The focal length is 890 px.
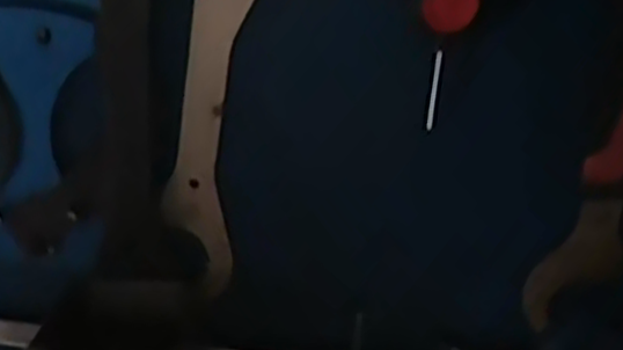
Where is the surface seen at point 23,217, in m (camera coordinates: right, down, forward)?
(-0.188, 0.028, 0.577)

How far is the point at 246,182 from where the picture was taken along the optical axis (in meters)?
0.574

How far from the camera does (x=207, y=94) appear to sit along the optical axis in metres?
0.556

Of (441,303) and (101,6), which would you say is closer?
(101,6)

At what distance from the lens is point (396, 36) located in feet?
1.702

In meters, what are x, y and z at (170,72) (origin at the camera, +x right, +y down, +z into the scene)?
(-0.086, -0.063, 0.544)

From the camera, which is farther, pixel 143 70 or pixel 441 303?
pixel 441 303

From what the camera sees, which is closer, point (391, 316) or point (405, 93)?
point (405, 93)

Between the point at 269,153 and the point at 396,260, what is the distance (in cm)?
10.9

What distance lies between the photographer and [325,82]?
1.764ft

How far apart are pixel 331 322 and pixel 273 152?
0.399ft

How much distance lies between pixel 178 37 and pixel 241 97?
0.053 metres

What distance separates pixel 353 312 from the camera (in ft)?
1.915

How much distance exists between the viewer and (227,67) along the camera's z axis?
54.9 cm

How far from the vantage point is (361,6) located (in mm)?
516

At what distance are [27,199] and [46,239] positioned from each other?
0.029 meters

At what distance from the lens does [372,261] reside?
0.584 m

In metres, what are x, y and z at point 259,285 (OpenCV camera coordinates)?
(-0.035, 0.074, 0.598)

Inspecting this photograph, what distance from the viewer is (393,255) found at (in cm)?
58.2

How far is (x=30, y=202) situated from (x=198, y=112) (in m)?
0.126

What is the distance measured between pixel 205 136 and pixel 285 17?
0.094 meters
